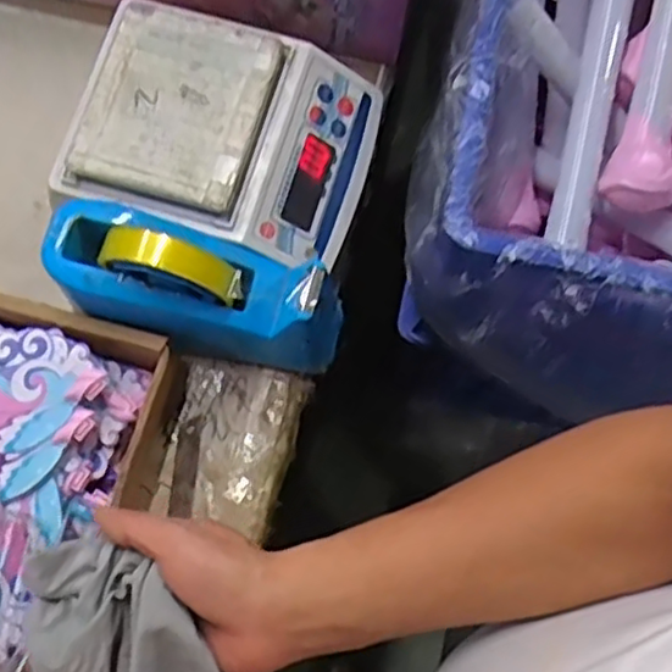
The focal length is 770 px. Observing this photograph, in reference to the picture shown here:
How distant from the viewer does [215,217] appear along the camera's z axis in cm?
55.5

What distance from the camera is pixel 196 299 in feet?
1.70

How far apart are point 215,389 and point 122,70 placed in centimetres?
24.9

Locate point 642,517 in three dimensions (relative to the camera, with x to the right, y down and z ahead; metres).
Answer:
(0.140, 0.084, 0.354)

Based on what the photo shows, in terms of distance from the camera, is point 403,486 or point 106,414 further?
point 403,486

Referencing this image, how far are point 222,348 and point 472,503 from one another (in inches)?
10.08

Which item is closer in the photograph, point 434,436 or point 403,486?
point 434,436

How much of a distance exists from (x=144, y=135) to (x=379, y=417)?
0.64 m

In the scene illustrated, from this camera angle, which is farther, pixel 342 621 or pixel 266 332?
pixel 266 332

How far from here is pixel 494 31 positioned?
566 millimetres

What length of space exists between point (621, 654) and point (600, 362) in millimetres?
269

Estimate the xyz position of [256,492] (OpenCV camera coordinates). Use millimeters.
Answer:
(-59, 116, 563)

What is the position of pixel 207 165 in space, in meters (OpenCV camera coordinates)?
(-0.093, -0.122, 0.552)

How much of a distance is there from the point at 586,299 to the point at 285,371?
0.22m

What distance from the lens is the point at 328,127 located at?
604mm

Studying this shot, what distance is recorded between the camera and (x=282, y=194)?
0.58 m

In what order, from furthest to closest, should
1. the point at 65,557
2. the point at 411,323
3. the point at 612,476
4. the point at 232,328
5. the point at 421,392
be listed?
1. the point at 421,392
2. the point at 411,323
3. the point at 232,328
4. the point at 65,557
5. the point at 612,476

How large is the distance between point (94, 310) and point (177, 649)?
253 mm

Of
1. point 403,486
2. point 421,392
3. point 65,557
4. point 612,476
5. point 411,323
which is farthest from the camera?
point 403,486

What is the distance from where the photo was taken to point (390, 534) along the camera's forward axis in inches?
14.85

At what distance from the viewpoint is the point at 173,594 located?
382 mm

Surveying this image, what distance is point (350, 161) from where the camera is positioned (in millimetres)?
615

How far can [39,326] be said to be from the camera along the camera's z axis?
1.760ft
